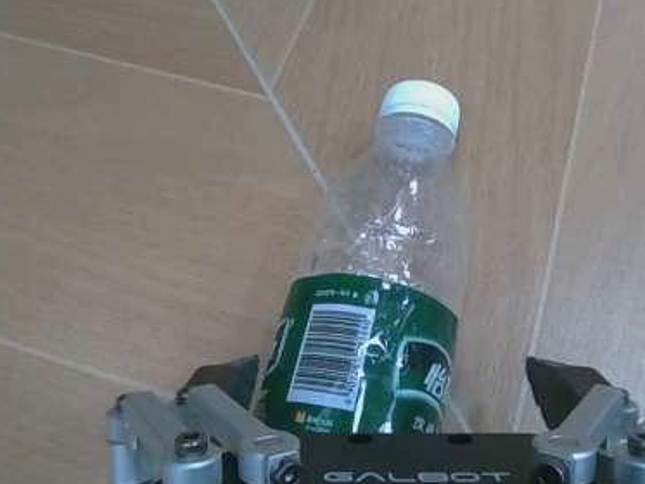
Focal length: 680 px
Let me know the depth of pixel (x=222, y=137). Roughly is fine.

approximately 12 inches

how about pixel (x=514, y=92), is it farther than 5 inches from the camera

yes

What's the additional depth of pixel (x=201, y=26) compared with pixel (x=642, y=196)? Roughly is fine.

approximately 2 inches

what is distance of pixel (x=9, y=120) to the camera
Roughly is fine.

approximately 12 inches

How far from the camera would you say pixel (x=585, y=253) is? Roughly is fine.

approximately 10 inches

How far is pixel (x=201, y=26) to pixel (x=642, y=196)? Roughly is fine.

approximately 8 inches

